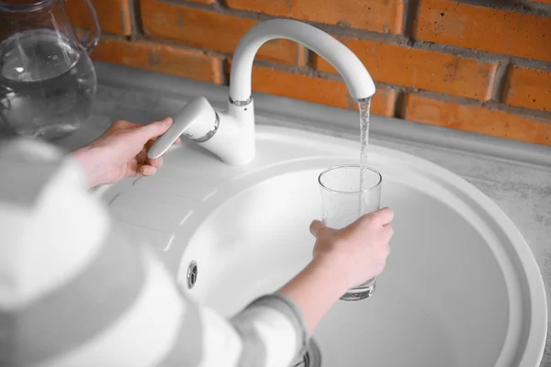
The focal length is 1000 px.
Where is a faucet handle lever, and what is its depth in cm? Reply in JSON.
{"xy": [186, 124], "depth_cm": 120.6}
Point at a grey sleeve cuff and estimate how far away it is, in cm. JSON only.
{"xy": [289, 314], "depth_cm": 99.2}
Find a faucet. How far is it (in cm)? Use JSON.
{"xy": [240, 104], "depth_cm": 126.9}
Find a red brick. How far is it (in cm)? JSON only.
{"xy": [421, 69], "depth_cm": 132.8}
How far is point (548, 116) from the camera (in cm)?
130.5
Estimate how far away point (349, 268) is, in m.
1.11
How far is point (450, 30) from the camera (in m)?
1.28
